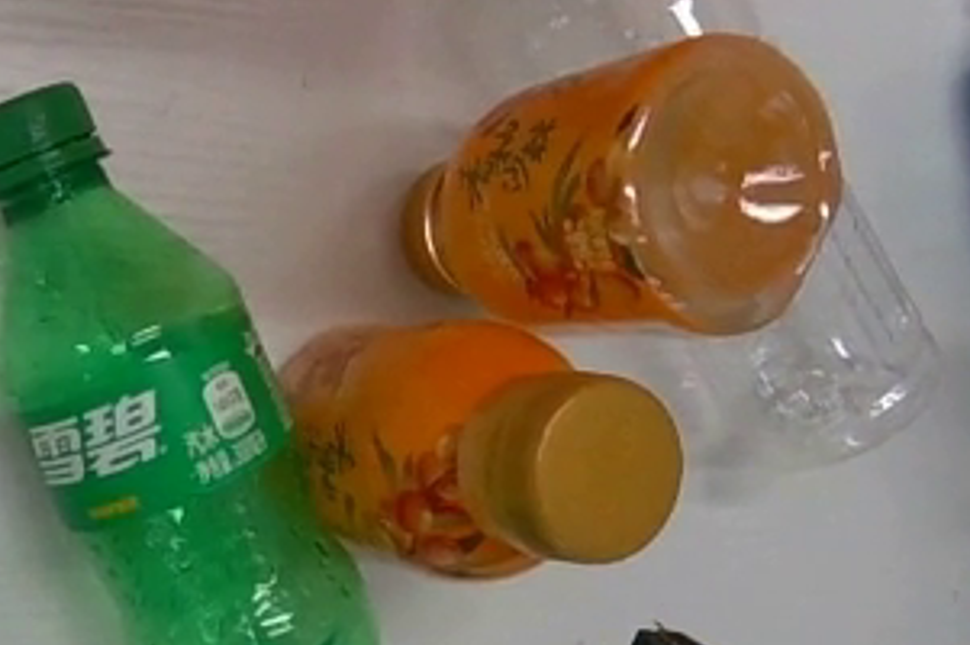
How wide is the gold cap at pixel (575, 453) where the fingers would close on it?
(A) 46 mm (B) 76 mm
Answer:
A
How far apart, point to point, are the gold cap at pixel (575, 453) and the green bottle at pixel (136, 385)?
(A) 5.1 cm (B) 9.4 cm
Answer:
B
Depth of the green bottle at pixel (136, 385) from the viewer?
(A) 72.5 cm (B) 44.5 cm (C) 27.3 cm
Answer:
C
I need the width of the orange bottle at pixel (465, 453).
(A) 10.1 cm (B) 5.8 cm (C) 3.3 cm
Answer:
B
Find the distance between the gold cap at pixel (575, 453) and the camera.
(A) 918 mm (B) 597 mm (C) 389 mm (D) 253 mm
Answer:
D
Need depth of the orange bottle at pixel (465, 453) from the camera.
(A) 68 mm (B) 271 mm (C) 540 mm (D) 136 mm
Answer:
B
